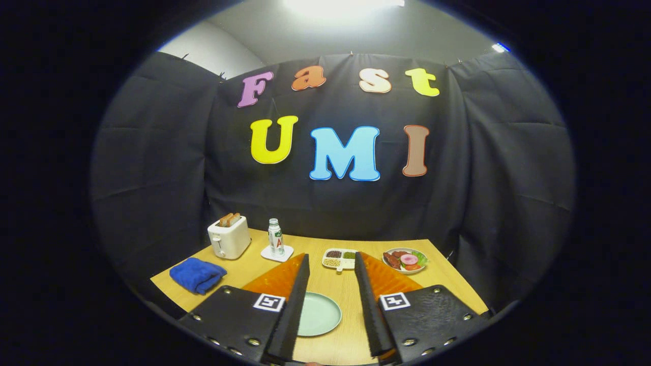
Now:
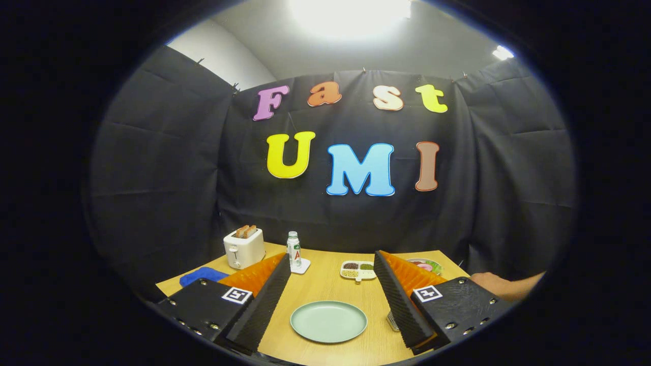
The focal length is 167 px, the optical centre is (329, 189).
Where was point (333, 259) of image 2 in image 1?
[317, 246]
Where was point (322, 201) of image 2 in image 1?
[305, 186]
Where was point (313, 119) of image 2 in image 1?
[296, 103]
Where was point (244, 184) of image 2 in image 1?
[230, 172]
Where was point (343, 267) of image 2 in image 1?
[325, 255]
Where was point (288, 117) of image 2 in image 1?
[271, 102]
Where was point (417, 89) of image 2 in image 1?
[407, 72]
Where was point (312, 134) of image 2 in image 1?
[295, 118]
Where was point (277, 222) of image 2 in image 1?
[263, 208]
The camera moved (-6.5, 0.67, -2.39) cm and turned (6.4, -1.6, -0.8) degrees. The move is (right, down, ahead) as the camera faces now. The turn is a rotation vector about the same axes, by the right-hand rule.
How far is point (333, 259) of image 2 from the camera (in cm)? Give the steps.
Same point in image 1: (317, 246)
Lens distortion: too large to triangulate
Estimated depth ≈ 78.6 cm
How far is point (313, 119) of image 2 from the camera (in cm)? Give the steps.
Same point in image 1: (296, 103)
Lens distortion: too large to triangulate
Estimated depth ≈ 96.5 cm
